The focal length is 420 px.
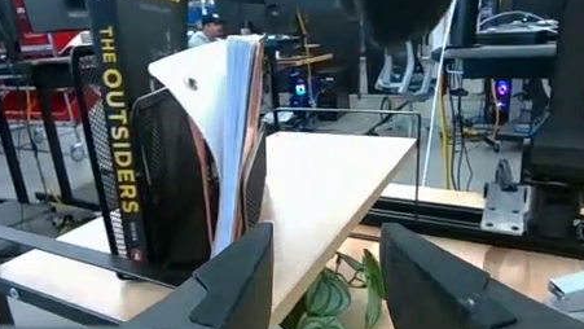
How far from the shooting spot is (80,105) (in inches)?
8.88

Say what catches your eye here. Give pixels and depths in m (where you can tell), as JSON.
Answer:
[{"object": "paperback", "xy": [135, 86], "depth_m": 0.229}, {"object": "pale book", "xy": [227, 124], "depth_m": 0.208}, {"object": "small black wire book rack", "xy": [171, 183]}]

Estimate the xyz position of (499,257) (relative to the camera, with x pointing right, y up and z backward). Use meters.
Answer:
(0.256, -0.115, -0.518)

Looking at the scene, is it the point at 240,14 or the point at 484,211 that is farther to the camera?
the point at 240,14

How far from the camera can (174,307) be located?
0.207ft

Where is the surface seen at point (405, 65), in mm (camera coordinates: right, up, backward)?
(963, 838, -3560)

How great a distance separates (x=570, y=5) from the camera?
16.91 inches

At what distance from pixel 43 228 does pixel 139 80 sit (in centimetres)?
254.1

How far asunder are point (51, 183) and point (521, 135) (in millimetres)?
3572

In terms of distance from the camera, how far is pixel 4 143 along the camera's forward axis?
2.49 meters

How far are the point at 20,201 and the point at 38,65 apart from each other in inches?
34.72

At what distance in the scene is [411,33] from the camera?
0.428ft

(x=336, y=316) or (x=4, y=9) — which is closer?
(x=336, y=316)

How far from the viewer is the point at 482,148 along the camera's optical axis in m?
3.42

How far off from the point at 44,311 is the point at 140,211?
0.09m

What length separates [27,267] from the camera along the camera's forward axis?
0.27m

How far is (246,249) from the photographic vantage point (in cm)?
8.7

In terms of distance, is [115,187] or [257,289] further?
[115,187]
